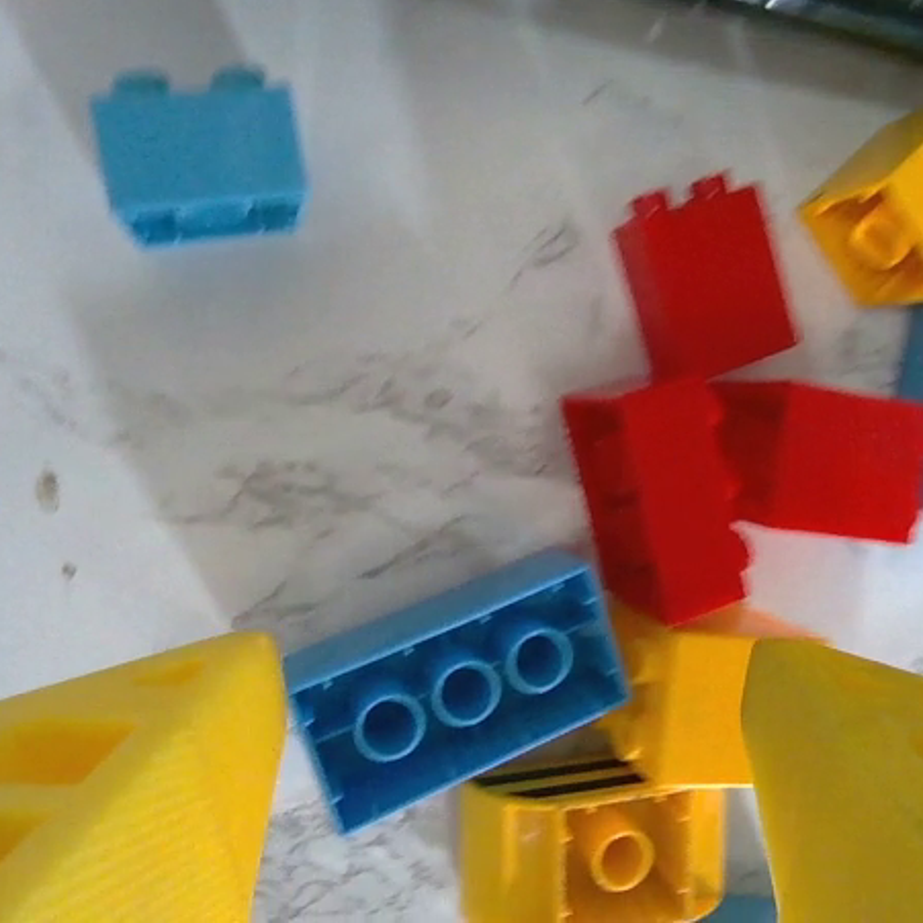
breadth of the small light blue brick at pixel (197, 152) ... 0.032 m
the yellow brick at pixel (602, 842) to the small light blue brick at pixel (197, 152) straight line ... 0.154 m
